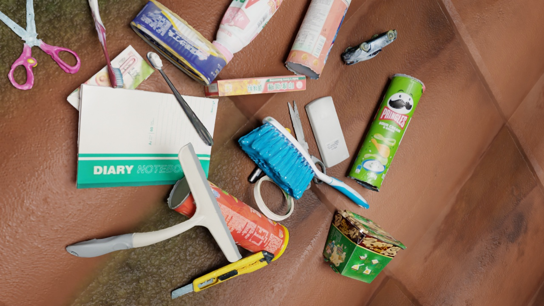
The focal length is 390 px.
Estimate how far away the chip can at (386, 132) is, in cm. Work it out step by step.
Opposite edges: (411, 76), (362, 185)
Physical size parallel to the image plane ≈ 24.4 cm
Size in pixels = √((411 - 362)² + (185 - 76)²) = 120 px
Depth = focal length · physical size / size in pixels = 390 · 24.4 / 120 = 79.3 cm
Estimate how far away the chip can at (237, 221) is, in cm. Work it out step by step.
Opposite edges: (173, 186), (286, 247)
Physical size parallel to the image plane ≈ 21.8 cm
Size in pixels = √((286 - 173)² + (247 - 186)²) = 128 px
Depth = focal length · physical size / size in pixels = 390 · 21.8 / 128 = 66.4 cm
